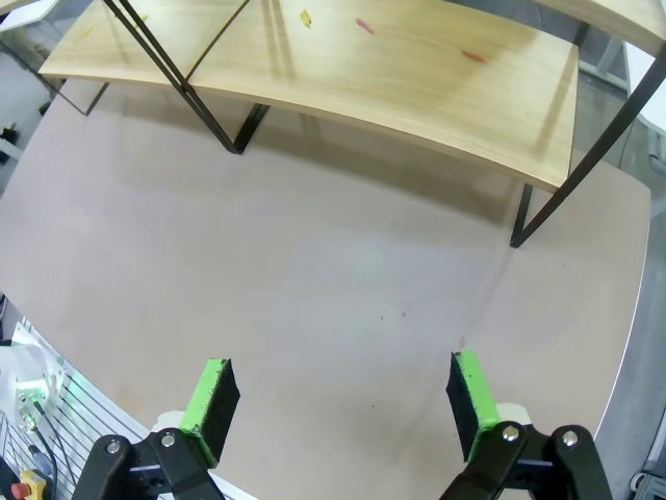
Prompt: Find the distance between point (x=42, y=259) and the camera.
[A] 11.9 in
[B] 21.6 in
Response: B

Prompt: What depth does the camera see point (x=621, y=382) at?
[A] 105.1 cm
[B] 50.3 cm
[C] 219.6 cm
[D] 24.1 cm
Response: A

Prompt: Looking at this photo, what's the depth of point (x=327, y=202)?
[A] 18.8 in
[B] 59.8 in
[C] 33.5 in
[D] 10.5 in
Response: A

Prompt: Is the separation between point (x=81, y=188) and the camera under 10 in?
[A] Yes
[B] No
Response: B

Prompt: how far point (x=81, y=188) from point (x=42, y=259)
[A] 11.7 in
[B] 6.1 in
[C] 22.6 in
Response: B

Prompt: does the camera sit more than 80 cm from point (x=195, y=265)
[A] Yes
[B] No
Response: B

